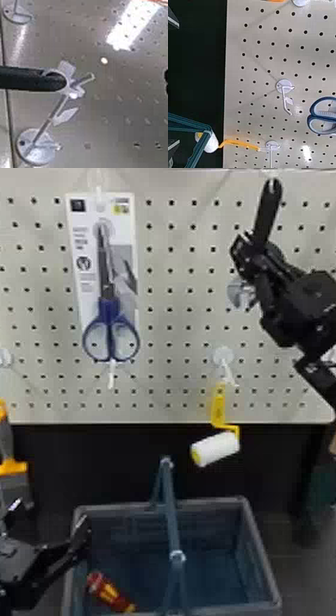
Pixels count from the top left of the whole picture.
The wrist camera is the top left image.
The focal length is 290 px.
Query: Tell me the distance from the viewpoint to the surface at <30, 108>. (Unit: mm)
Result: Around 263 mm.
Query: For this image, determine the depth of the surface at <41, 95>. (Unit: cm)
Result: 28 cm from the camera.
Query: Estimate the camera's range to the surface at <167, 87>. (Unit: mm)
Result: Maybe 232 mm.
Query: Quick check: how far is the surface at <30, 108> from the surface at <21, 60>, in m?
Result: I get 0.06 m.
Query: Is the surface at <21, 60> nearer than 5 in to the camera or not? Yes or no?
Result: No.
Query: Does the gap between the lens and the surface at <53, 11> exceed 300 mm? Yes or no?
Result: Yes.
